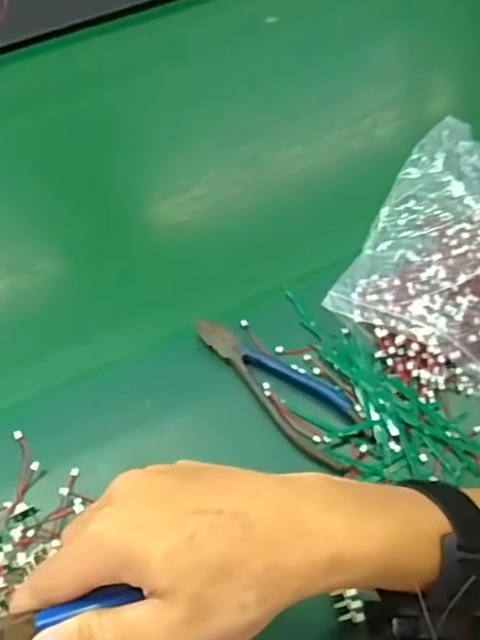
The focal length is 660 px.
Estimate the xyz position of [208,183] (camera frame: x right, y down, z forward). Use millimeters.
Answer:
(-29, -130, 657)

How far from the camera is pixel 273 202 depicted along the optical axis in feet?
2.10

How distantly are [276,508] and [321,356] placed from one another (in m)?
0.23

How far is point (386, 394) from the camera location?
0.44 meters

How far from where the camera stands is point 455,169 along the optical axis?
56.8 cm

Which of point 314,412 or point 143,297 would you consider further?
point 143,297

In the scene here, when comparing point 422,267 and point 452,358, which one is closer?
point 452,358

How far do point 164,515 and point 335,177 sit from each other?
431 mm

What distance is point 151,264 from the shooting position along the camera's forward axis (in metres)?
0.69

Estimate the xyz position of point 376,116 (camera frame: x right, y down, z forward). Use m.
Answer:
(0.122, -0.179, 0.599)

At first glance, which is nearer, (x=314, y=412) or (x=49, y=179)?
(x=314, y=412)

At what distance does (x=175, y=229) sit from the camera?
67.3 centimetres

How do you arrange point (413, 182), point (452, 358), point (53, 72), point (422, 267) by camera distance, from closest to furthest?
1. point (452, 358)
2. point (422, 267)
3. point (413, 182)
4. point (53, 72)

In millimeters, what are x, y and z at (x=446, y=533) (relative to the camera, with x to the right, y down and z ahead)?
(87, 90, 262)

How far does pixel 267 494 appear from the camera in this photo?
25.8 cm

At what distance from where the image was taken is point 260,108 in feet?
2.11

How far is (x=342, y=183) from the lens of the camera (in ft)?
1.98

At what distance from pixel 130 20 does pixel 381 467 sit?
1.682 feet

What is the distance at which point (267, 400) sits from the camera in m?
0.45

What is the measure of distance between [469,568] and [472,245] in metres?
0.30

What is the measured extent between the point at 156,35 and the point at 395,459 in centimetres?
47.7

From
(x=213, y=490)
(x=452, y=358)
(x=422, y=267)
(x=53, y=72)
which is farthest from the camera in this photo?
(x=53, y=72)

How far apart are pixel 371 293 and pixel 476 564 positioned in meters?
0.25
